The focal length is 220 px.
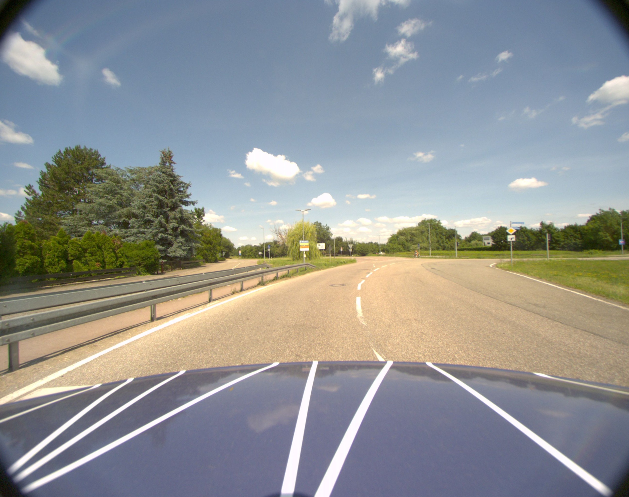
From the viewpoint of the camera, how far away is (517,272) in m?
14.0

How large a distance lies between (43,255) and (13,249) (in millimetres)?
1883

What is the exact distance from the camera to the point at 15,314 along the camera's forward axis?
3.98m

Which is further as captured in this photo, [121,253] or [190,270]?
[190,270]

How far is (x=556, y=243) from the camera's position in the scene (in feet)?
226

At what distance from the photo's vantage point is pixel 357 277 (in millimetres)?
14450

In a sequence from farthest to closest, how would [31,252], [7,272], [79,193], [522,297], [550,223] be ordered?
[550,223]
[79,193]
[31,252]
[7,272]
[522,297]

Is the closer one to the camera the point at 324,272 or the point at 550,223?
the point at 324,272

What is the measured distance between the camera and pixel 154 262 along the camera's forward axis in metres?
17.2

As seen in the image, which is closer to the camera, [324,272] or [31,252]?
[31,252]

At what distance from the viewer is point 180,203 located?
27105 millimetres

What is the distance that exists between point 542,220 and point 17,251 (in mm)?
106964

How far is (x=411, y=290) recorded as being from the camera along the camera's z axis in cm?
914

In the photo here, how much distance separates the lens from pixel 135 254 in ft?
51.4

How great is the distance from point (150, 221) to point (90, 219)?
29.7 feet

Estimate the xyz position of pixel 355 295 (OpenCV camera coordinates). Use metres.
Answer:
(1.54, 1.69, 8.44)

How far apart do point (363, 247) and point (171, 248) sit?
2151 inches

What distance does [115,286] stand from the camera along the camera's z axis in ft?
38.8

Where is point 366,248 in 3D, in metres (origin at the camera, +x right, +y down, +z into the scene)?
(15.78, -0.64, 68.84)

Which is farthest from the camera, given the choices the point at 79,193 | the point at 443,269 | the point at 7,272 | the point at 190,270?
the point at 79,193

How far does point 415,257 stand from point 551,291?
1417 inches

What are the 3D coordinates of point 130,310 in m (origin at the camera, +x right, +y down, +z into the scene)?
(-3.60, 1.16, 4.29)

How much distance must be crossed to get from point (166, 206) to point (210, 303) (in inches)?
968
